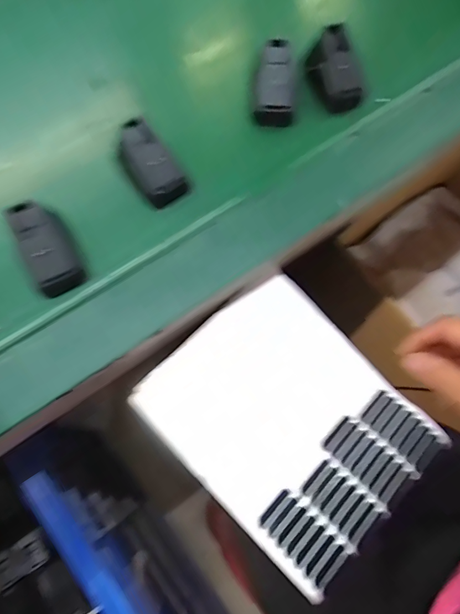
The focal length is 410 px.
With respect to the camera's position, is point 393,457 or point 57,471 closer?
point 393,457

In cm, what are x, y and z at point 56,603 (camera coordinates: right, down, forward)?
(-19.2, 32.8, 45.2)

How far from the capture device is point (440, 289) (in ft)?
2.496

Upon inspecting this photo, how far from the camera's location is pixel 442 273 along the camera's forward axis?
2.518ft

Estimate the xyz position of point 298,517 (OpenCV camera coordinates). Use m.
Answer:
(0.052, 0.162, 0.313)

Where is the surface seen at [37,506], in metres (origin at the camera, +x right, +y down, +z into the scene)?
(-0.162, 0.169, 0.345)

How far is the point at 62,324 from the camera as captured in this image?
31.7 cm

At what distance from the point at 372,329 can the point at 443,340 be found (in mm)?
361

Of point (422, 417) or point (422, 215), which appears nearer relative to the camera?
point (422, 417)

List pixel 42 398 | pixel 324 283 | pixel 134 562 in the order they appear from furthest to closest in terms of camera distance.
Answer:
pixel 324 283
pixel 134 562
pixel 42 398

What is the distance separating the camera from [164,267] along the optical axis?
34.3cm

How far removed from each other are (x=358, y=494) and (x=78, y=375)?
237 mm

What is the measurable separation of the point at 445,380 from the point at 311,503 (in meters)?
0.140

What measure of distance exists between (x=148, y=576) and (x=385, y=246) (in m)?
0.702

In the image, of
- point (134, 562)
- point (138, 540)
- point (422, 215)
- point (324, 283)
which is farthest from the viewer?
point (422, 215)

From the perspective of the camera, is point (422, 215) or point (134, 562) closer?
point (134, 562)

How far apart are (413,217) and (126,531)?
0.748 m

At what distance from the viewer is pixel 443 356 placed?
320 mm

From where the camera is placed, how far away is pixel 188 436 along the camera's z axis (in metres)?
0.323

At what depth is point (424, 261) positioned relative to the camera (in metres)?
0.805

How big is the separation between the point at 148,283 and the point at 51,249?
0.078 meters

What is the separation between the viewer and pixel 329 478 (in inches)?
12.79

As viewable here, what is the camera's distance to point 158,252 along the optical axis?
1.114 ft
